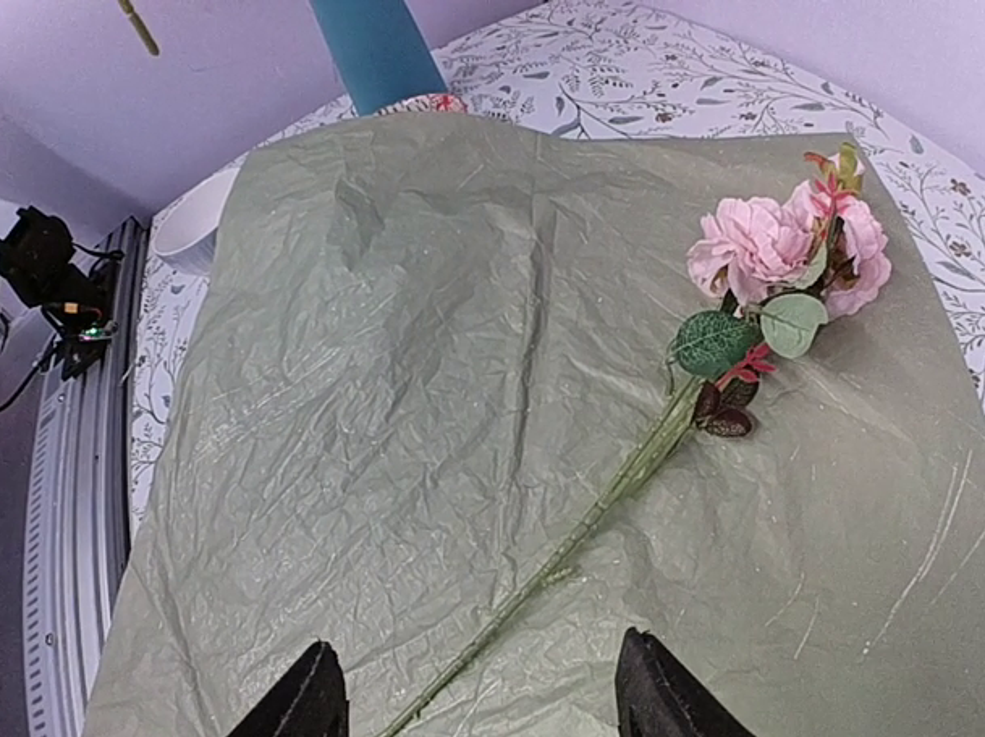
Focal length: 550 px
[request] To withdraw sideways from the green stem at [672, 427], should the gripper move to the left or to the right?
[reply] left
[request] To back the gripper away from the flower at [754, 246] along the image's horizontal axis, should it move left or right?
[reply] left
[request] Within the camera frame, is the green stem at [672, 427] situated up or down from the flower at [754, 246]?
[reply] down
